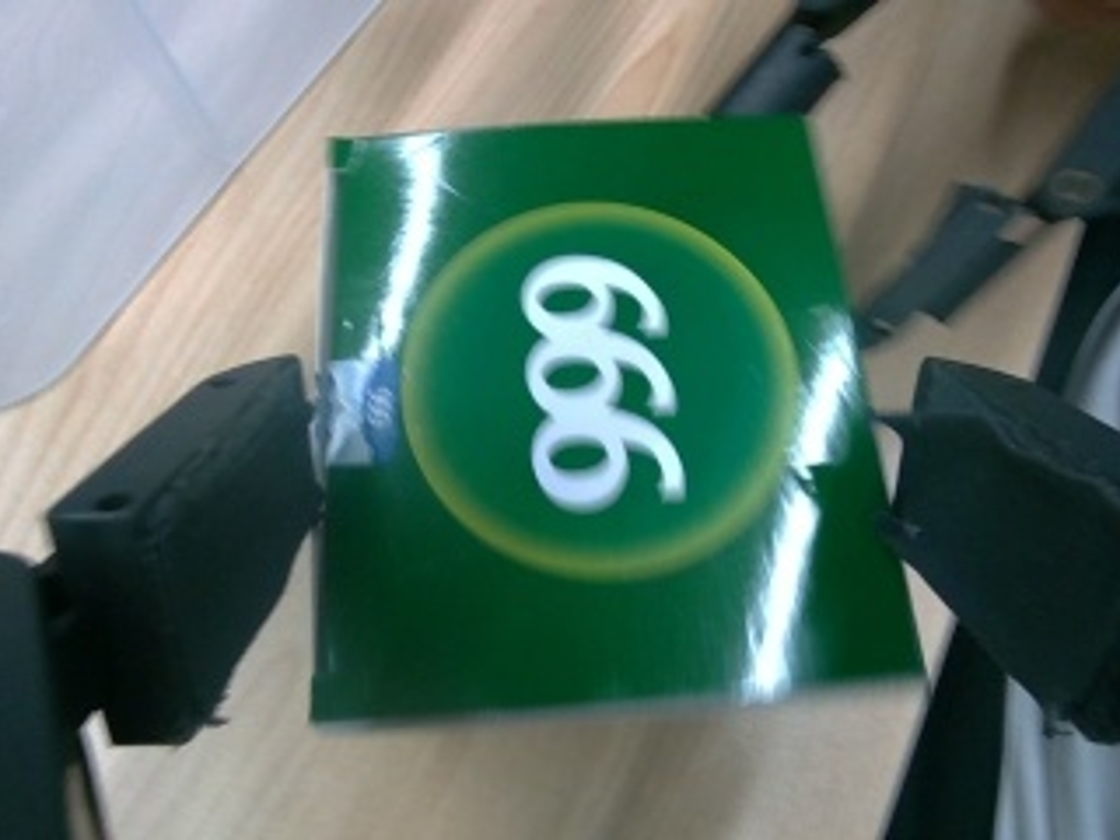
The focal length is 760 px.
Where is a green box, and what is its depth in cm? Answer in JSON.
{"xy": [600, 544], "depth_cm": 9.7}
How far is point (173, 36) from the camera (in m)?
0.218
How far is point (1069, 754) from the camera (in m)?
0.194
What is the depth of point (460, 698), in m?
0.097
